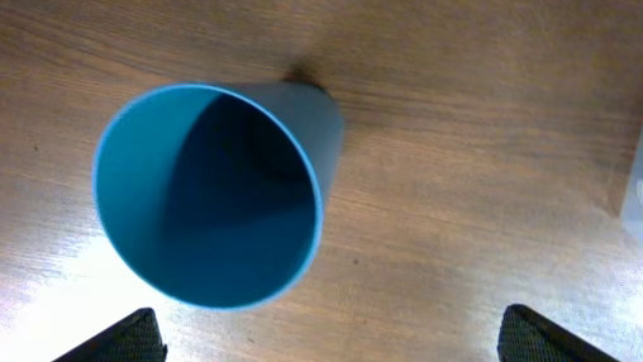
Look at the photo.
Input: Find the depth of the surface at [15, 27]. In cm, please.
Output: about 33.2 cm
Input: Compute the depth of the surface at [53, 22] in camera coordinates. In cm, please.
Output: about 32.5 cm
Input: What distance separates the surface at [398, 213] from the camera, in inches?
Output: about 12.6 in
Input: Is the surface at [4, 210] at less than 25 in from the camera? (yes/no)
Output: yes
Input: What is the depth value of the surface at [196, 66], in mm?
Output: about 315 mm
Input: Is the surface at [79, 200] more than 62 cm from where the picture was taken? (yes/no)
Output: no
